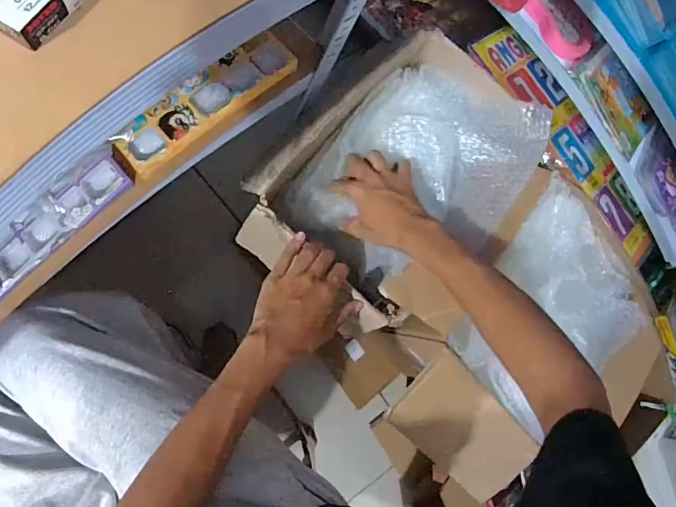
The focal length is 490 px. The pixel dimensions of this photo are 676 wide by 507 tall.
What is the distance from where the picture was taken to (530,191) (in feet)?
1.937

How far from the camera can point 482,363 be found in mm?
538

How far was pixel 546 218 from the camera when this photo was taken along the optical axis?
57.9cm

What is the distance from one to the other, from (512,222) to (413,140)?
15.9 cm

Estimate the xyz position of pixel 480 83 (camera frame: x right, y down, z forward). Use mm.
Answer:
(203, -233, 617)

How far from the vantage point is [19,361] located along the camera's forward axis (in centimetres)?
38.7

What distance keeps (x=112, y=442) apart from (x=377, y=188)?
0.386 m

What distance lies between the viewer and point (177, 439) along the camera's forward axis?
351 mm

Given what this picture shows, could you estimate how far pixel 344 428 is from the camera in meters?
1.009

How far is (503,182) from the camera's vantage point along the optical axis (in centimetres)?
60.0

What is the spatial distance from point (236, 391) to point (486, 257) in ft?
1.092

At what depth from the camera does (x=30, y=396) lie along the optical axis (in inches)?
15.11

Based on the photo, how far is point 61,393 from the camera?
381 mm

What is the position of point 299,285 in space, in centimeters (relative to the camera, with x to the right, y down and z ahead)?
(-3.9, 3.3, 49.4)

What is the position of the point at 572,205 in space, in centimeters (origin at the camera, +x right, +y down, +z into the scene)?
(31.2, -7.3, 58.6)
